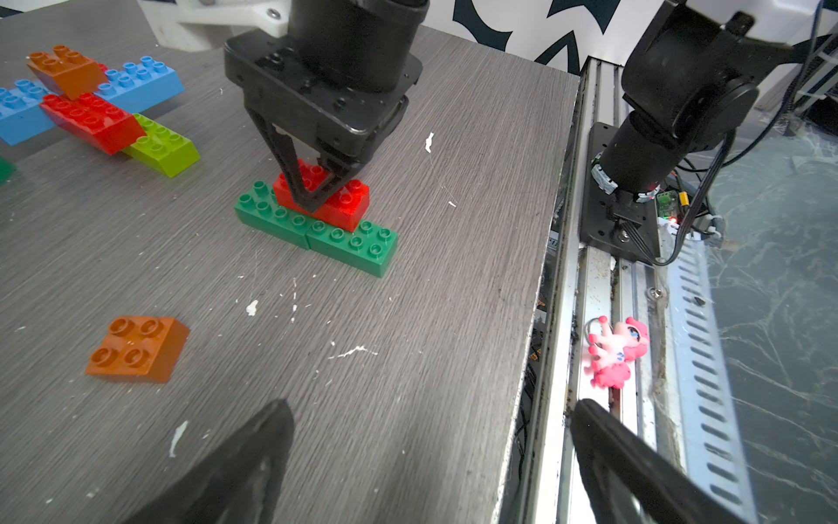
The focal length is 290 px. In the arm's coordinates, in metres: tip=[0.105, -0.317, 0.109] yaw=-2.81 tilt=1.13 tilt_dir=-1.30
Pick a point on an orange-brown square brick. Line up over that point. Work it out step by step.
Orange-brown square brick: pixel (138, 353)
Where the gripper would land: (407, 452)
Gap right in the image ≈ -0.156 m
Gap up in the image ≈ 0.041 m
Image right, in the arm's axes = (cos(yaw), sin(yaw)) = (cos(-2.81), sin(-2.81)) = (-0.946, -0.326)
Image up, in the arm's axes = (-sin(yaw), cos(yaw)) = (0.326, -0.946)
Move = gap right * image right + gap up * image up = -0.156 * (-0.946, -0.326) + 0.041 * (0.326, -0.946) = (0.161, 0.012) m
New position = tip + move = (0.105, -0.317) + (0.161, 0.012) = (0.266, -0.305) m
Length of the move = sqrt(0.161^2 + 0.012^2) = 0.161 m
Lined up already (within 0.02 m)? 0.161 >= 0.02, so no
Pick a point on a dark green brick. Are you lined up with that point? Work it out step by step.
Dark green brick: pixel (260, 212)
Where the gripper would land: (407, 452)
Gap right in the image ≈ -0.121 m
Gap up in the image ≈ 0.145 m
Image right, in the arm's axes = (cos(yaw), sin(yaw)) = (cos(-2.81), sin(-2.81)) = (-0.946, -0.326)
Image up, in the arm's axes = (-sin(yaw), cos(yaw)) = (0.326, -0.946)
Move = gap right * image right + gap up * image up = -0.121 * (-0.946, -0.326) + 0.145 * (0.326, -0.946) = (0.162, -0.098) m
New position = tip + move = (0.105, -0.317) + (0.162, -0.098) = (0.267, -0.415) m
Length of the move = sqrt(0.162^2 + (-0.098)^2) = 0.189 m
Lined up (within 0.02 m)? 0.189 >= 0.02, so no
